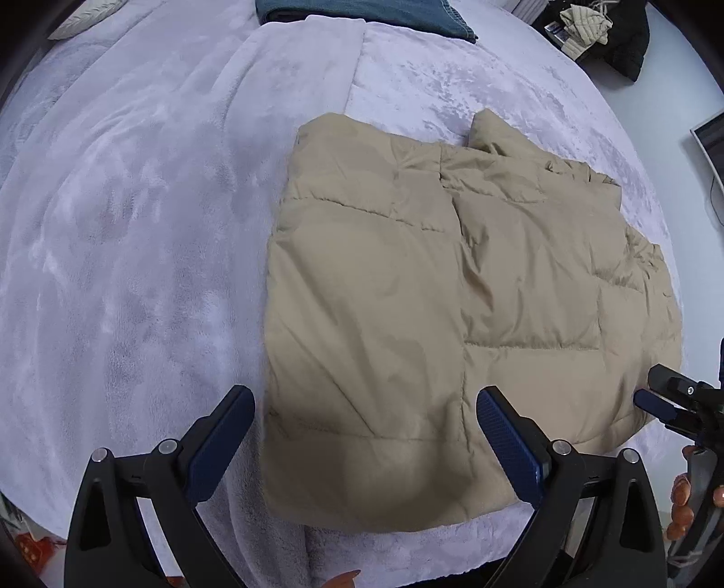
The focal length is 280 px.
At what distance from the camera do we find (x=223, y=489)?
0.464 ft

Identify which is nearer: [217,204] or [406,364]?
[406,364]

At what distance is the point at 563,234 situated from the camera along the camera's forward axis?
0.552 feet

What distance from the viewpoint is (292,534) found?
0.453 feet

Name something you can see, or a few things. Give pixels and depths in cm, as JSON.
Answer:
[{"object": "tan quilted puffer jacket", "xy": [452, 316], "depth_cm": 15.1}, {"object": "lilac plush bedspread", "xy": [135, 225], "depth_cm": 16.1}]

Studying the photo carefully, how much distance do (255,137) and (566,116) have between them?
565 mm

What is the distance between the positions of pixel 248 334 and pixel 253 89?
0.790 ft

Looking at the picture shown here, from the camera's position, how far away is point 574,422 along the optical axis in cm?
14.2

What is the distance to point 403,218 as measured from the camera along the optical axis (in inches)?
6.16

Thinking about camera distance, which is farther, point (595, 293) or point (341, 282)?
point (595, 293)

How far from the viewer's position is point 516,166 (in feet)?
0.636

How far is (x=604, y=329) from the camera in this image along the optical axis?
0.525ft

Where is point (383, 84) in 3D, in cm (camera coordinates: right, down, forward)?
(2.4, -28.2, 26.8)

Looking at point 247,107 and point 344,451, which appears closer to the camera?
point 344,451

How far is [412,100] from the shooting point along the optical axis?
269 millimetres

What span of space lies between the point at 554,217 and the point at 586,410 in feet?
0.487

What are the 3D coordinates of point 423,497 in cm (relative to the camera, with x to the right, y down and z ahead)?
(3.2, 10.3, 12.5)
